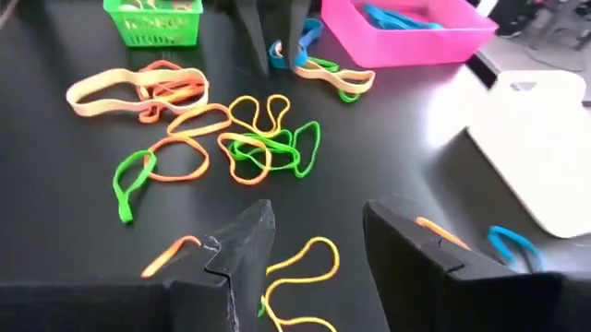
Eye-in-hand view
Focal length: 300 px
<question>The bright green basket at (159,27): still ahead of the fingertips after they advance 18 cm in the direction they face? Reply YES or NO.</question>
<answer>YES</answer>
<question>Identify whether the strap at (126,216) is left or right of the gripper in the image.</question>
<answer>left</answer>
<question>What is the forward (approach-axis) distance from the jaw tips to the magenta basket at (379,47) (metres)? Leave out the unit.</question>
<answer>0.369</answer>
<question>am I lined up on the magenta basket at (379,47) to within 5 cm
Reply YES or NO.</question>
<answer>NO</answer>
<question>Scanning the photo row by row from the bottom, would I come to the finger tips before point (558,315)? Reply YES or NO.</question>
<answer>NO</answer>
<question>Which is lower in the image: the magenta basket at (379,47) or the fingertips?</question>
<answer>the fingertips</answer>
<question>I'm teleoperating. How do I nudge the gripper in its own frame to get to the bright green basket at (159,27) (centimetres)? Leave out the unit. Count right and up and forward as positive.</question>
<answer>[-18.4, 8.5, 32.4]</answer>
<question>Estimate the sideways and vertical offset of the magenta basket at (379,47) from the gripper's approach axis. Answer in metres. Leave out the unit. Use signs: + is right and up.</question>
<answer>[0.111, 0.061]</answer>
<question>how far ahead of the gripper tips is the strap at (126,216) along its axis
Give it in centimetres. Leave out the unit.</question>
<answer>12.1</answer>
